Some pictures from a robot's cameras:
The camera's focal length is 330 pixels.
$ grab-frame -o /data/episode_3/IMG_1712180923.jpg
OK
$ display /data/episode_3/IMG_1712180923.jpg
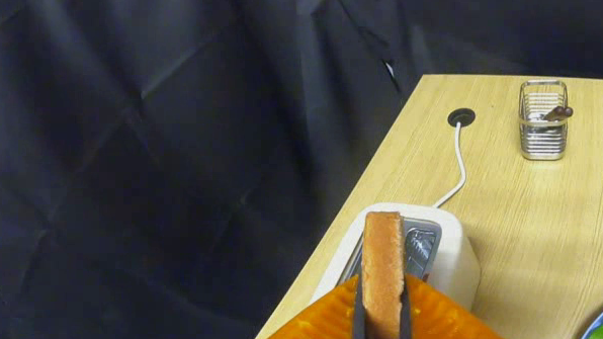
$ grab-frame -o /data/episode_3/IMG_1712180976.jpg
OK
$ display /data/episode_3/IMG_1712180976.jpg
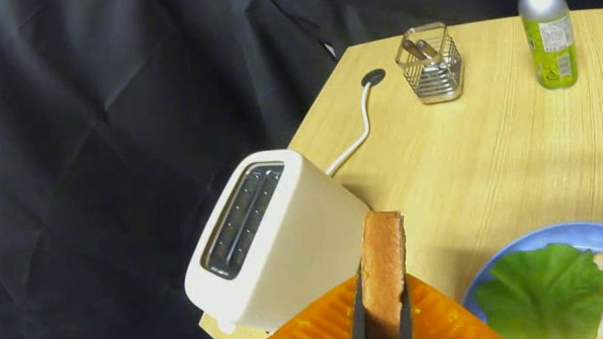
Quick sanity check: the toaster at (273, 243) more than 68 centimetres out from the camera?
No
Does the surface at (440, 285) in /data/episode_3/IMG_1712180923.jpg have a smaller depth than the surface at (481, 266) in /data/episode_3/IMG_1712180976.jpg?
Yes
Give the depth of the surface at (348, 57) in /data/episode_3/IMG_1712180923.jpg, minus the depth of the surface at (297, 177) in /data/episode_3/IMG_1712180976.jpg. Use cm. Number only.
57.5
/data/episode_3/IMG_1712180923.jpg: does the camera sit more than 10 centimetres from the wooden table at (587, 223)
Yes
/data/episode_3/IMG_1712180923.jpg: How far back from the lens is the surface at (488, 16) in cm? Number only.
60.4
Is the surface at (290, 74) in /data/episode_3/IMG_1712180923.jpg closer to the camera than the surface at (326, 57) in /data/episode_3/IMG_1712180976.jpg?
Yes
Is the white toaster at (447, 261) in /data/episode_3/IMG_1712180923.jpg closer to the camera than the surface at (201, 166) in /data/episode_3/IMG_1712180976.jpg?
Yes
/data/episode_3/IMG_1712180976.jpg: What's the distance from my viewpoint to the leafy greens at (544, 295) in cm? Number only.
21.3
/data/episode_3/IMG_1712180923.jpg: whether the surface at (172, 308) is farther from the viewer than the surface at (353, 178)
No
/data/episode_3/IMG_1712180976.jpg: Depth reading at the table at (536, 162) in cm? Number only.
31.5
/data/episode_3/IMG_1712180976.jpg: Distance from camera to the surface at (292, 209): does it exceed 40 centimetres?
No
